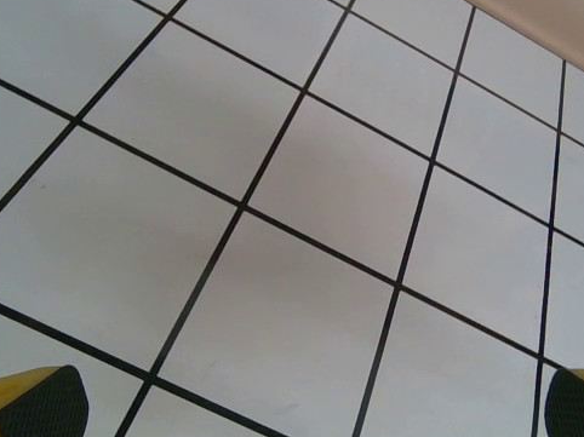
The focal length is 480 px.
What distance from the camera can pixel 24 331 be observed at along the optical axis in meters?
0.207

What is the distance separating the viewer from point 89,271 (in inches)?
8.90

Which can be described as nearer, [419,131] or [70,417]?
[70,417]

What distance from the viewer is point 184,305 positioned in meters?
0.232

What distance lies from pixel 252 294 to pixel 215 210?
0.051 m

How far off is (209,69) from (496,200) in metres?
0.212

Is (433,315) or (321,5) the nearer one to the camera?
(433,315)

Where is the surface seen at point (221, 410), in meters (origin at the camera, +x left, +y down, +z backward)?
(0.032, 0.087, -0.216)

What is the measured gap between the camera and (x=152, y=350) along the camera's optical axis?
0.718 ft

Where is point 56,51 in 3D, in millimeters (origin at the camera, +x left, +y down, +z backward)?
(133, -95, -274)

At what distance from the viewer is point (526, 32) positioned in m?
0.441

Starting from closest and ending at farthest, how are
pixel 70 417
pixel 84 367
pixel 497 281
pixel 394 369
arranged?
pixel 70 417, pixel 84 367, pixel 394 369, pixel 497 281

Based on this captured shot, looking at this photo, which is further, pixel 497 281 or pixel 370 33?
pixel 370 33

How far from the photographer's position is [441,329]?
0.269 meters

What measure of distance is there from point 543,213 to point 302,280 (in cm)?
19.5

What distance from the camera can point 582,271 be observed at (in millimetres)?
322

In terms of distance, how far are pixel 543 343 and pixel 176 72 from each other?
279 millimetres

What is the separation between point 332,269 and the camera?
0.870ft

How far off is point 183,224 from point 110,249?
0.037 meters

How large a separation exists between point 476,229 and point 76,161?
243 mm

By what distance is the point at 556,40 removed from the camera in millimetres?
447

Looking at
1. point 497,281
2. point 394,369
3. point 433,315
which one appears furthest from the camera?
point 497,281

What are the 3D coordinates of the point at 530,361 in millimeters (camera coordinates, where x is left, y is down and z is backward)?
(-141, 85, -277)
